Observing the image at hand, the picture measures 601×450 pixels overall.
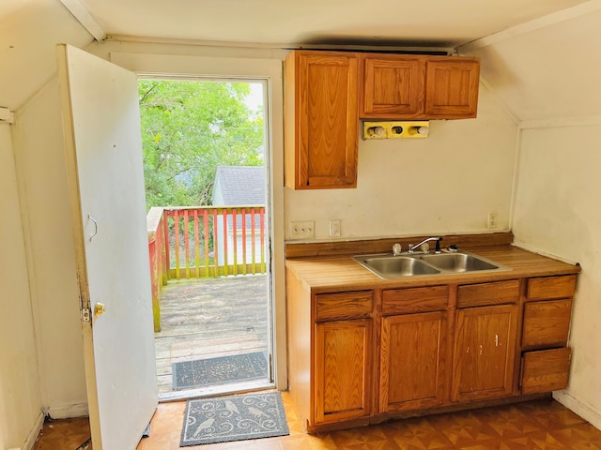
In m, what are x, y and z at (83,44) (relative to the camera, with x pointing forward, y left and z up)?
(2.16, 1.10, 0.92)

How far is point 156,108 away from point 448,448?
539 cm

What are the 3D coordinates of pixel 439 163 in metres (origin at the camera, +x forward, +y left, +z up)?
(2.79, -0.91, 0.40)

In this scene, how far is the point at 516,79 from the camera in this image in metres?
2.52

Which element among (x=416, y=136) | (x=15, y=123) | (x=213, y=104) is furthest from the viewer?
(x=213, y=104)

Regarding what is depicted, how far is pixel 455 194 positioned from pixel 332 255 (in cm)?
94

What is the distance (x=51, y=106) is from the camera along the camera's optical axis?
221 centimetres

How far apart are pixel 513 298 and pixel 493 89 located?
1335 millimetres

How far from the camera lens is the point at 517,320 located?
2404 millimetres

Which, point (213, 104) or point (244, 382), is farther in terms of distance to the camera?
point (213, 104)

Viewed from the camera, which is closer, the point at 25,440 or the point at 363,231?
the point at 25,440

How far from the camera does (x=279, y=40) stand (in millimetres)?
2373

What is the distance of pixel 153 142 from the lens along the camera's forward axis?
19.8 ft

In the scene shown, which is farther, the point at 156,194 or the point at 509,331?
the point at 156,194

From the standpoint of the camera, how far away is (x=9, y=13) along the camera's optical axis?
148 centimetres

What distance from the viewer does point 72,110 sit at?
5.18ft

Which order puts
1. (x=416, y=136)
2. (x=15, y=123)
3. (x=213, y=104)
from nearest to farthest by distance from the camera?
(x=15, y=123)
(x=416, y=136)
(x=213, y=104)

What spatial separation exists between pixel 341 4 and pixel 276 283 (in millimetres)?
1595

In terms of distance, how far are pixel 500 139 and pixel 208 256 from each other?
3.48m

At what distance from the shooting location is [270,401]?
2604 mm

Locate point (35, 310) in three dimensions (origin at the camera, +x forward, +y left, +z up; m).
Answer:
(2.34, 1.46, -0.47)

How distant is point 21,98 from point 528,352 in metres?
3.02

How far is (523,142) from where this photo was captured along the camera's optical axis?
9.27ft
